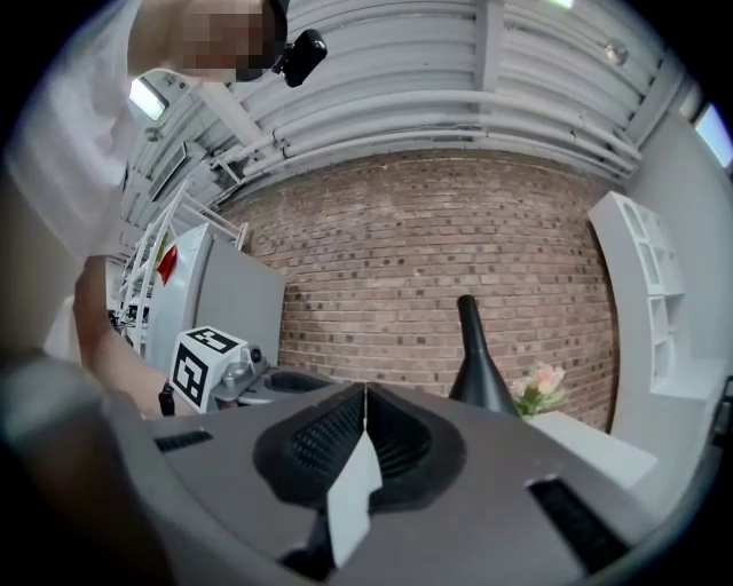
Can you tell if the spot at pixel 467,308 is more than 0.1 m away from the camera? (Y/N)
Y
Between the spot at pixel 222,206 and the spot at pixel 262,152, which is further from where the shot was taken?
the spot at pixel 222,206
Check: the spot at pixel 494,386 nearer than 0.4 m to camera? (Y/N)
Y
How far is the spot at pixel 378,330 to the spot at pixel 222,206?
2.259 m
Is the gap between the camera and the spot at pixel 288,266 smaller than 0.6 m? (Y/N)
N
